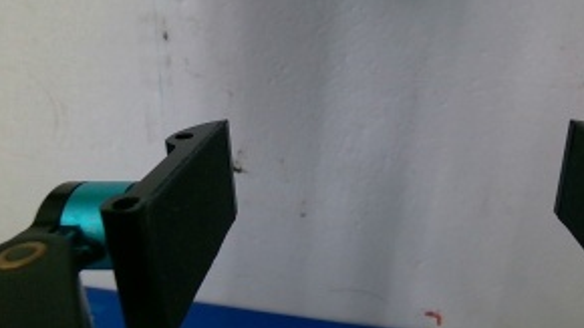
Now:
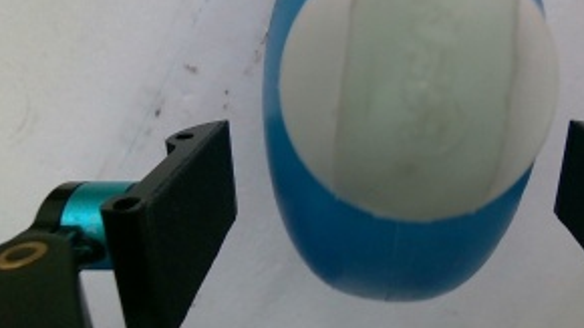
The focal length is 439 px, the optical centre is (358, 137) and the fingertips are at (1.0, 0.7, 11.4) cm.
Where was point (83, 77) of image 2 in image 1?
[80, 40]
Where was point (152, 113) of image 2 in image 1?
[161, 40]
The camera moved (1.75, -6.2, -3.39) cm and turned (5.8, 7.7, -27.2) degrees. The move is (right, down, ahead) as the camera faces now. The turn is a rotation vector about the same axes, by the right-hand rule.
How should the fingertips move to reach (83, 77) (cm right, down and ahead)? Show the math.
Same point in image 1: (80, 40)
Lens distortion: small
Without the rotation = (80, 40) rotated by (-5.8, -7.7, 27.2) degrees = (75, -58)
Shift in y = -58 - 77 = -135 px
Pixels from centre = -58 - 137 = -195 px
Depth = (focal length × move down - pixels from centre × move ahead) / shift = (439 × (-6.2) - (-195) × (-3.39)) / (-135) = (-2721.8 - 661.05) / (-135) = -3382.85 / (-135) = 25.1 cm
Right of the camera = (x - centre x) × depth / focal length = (83 - 358) × 25.1 / 439 = -15.7 cm
Down from the camera = (y - centre y) × depth / focal length = (77 - 137) × 25.1 / 439 = -3.4 cm
Offset = (right, down, depth) - fingertips = (-15.7, -3.4, 25.1) - (1.0, 0.7, 11.4) = (-16.7, -4.1, 13.7) cm
Between the fingers? no
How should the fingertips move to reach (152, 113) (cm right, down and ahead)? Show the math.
Same point in image 1: (161, 40)
Lens distortion: small
Without the rotation = (161, 40) rotated by (-5.8, -7.7, 27.2) degrees = (154, -16)
Shift in y = -16 - 113 = -129 px
Pixels from centre = -16 - 137 = -153 px
Depth = (focal length × move down - pixels from centre × move ahead) / shift = (439 × (-6.2) - (-153) × (-3.39)) / (-129) = (-2721.8 - 518.67) / (-129) = -3240.47 / (-129) = 25.1 cm
Right of the camera = (x - centre x) × depth / focal length = (152 - 358) × 25.1 / 439 = -11.8 cm
Down from the camera = (y - centre y) × depth / focal length = (113 - 137) × 25.1 / 439 = -1.4 cm
Offset = (right, down, depth) - fingertips = (-11.8, -1.4, 25.1) - (1.0, 0.7, 11.4) = (-12.8, -2.1, 13.7) cm
Between the fingers? no
